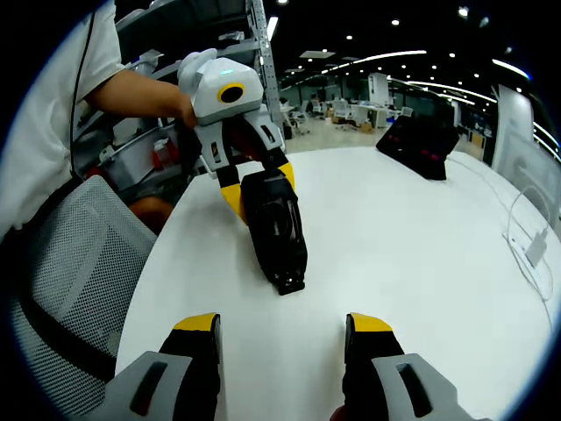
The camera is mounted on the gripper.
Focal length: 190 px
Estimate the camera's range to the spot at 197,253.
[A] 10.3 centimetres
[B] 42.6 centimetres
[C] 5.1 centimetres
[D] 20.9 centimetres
D
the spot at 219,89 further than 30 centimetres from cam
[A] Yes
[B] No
B
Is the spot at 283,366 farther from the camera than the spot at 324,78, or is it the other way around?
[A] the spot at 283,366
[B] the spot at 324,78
B
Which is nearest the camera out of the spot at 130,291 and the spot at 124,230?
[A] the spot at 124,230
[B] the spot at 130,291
B
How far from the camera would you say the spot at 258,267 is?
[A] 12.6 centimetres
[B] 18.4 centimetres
B
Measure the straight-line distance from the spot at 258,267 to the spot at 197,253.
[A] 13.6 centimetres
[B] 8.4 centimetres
B
